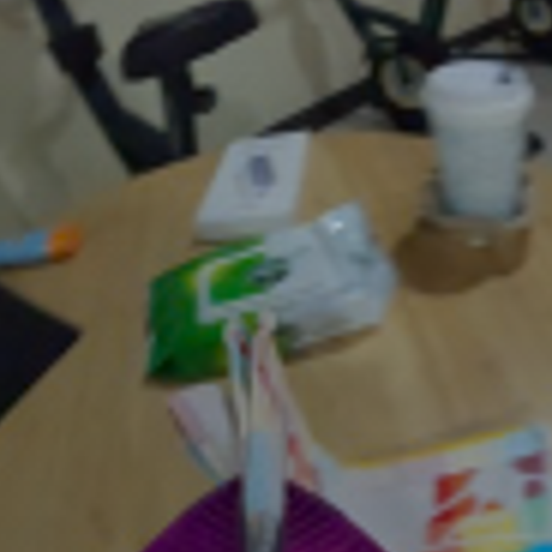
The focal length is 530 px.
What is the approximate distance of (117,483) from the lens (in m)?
0.354

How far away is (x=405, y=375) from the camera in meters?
0.375

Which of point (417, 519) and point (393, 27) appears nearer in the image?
point (417, 519)

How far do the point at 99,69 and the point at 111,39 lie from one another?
0.598 metres

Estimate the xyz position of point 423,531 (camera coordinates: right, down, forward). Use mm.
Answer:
(86, 147, 271)

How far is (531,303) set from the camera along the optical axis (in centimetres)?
39.7

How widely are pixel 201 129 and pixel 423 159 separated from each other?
6.117ft

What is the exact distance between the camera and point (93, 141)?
2013 mm

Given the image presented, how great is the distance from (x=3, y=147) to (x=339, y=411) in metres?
1.898

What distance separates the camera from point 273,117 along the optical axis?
2.501m

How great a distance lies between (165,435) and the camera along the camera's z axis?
0.381 metres

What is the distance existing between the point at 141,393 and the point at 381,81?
1.904 metres

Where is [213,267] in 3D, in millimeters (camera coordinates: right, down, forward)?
(-55, -8, 462)

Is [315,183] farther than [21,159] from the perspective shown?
No

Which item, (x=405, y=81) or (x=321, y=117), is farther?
(x=321, y=117)

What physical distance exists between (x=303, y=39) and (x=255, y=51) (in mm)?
283

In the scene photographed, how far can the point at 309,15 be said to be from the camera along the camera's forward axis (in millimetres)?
2360

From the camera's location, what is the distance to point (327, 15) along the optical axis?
7.921 feet

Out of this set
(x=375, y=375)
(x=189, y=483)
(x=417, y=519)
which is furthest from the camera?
(x=375, y=375)

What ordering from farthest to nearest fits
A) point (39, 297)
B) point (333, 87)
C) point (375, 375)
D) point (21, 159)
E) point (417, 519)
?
point (333, 87) > point (21, 159) > point (39, 297) > point (375, 375) > point (417, 519)

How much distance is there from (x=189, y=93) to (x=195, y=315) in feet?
2.635

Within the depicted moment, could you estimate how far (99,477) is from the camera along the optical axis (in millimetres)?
362

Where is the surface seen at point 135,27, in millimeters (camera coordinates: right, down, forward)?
(-568, -1018, 1919)
